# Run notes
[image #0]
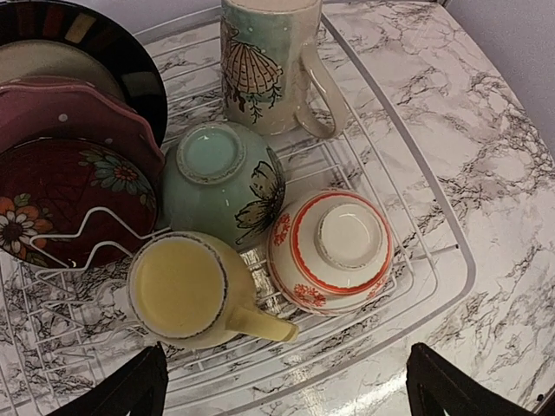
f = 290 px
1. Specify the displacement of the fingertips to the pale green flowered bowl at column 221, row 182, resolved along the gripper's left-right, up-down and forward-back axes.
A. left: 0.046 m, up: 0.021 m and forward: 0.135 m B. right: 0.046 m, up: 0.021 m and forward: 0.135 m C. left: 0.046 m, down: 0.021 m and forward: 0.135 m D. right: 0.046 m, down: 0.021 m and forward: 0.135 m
A
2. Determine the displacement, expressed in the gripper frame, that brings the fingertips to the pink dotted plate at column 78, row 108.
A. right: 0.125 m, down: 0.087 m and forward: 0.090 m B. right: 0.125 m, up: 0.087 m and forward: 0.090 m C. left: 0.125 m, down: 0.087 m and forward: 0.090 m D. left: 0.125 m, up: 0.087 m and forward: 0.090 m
D
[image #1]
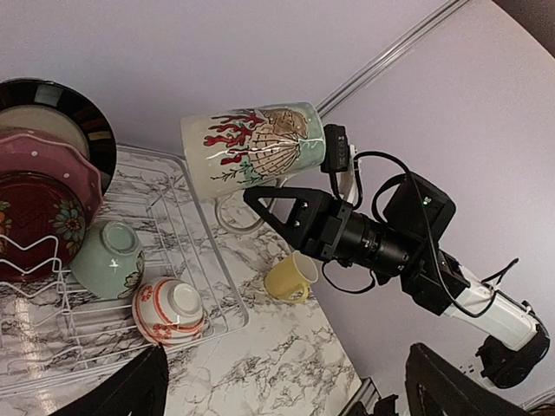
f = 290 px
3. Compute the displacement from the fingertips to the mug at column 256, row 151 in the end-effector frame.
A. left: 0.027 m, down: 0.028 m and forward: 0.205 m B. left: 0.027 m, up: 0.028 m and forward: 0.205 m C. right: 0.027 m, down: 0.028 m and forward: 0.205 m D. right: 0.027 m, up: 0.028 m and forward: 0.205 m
B
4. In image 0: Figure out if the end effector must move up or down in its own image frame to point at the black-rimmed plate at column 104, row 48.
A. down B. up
B
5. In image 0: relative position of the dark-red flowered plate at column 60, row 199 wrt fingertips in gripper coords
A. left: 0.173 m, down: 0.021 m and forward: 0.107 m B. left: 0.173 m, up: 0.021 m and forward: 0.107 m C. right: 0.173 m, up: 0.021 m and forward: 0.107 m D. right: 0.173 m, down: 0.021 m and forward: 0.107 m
B
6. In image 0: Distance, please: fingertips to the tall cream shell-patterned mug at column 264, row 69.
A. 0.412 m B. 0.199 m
B
